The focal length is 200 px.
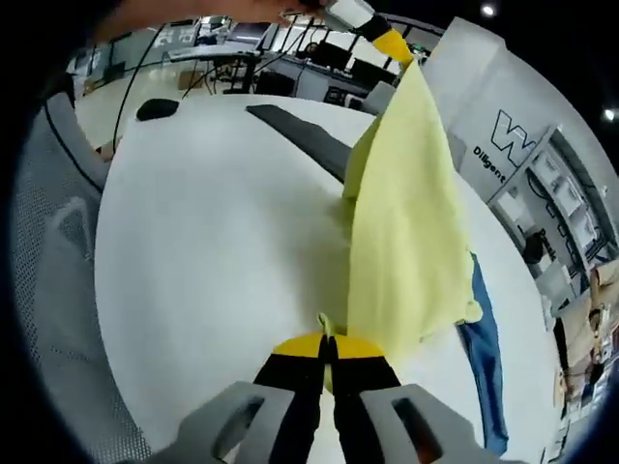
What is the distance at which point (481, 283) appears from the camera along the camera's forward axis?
0.944 feet

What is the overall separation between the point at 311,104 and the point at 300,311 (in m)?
0.607

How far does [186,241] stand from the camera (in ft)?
0.499

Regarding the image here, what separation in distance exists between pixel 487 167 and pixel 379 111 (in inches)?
56.63

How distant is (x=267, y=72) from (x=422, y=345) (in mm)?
2833

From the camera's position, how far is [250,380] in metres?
0.111

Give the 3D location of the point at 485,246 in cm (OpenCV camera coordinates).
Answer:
(42.7, 0.8, 41.0)

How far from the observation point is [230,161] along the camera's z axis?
0.235 metres

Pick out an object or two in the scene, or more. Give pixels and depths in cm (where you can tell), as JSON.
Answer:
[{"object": "blue garment", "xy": [484, 357]}, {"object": "dark grey rectangular template", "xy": [306, 141], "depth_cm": 33.0}, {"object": "tabletop", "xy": [221, 242], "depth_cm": 16.6}, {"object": "yellow garment", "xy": [406, 232], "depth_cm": 16.0}]

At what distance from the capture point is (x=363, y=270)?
0.481ft

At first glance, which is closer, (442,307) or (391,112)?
(391,112)

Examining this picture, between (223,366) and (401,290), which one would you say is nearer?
(223,366)

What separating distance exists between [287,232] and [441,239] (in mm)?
148

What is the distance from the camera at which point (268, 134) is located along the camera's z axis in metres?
0.311

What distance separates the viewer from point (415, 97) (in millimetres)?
134

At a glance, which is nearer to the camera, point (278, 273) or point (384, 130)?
point (384, 130)

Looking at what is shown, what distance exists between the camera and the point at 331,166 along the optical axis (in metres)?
0.303

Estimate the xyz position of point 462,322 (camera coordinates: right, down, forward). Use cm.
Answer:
(18.9, 10.7, 21.1)
